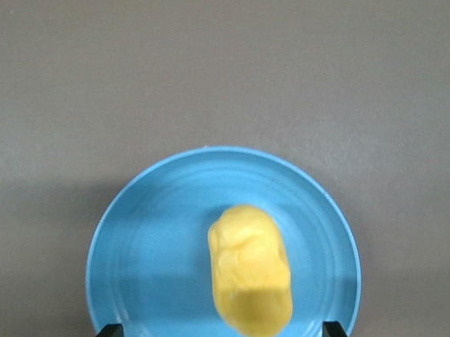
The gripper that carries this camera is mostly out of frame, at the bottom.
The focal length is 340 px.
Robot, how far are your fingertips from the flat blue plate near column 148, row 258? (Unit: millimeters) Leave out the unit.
112
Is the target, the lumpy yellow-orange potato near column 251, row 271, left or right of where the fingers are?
right
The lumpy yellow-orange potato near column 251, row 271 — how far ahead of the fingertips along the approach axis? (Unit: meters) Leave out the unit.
0.049
